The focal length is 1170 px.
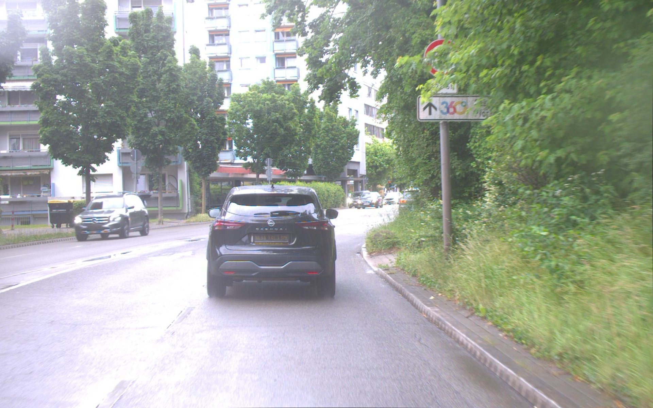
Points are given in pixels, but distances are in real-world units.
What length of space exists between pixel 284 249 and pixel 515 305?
169 inches

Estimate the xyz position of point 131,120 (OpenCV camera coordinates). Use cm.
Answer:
(-815, -334, 4913)

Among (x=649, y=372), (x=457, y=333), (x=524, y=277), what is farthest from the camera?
(x=524, y=277)

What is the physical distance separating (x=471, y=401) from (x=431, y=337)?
395 centimetres

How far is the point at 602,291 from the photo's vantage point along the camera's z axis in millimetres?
10383

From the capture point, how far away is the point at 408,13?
2700 cm

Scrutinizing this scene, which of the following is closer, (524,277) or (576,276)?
(576,276)

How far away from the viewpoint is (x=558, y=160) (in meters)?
13.6

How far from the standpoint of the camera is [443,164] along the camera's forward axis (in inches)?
1098

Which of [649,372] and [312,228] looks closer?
[649,372]

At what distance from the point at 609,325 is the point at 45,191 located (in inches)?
2662

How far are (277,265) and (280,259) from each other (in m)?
0.10

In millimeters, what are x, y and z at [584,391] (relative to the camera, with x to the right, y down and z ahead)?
(1881, 1372, 8414)

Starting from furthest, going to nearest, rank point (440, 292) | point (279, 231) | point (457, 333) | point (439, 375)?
point (440, 292) → point (279, 231) → point (457, 333) → point (439, 375)

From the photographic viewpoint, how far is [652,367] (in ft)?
25.2

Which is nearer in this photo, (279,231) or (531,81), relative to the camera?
(531,81)

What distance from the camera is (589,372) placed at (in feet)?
28.4

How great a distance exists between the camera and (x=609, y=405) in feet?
25.3

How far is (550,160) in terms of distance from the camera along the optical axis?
14.0 m

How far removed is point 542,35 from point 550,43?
10.6 inches

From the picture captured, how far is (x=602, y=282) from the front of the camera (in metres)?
10.4

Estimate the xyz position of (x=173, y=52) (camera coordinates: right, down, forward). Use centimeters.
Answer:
(-802, -781, 6195)

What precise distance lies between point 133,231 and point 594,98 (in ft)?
103
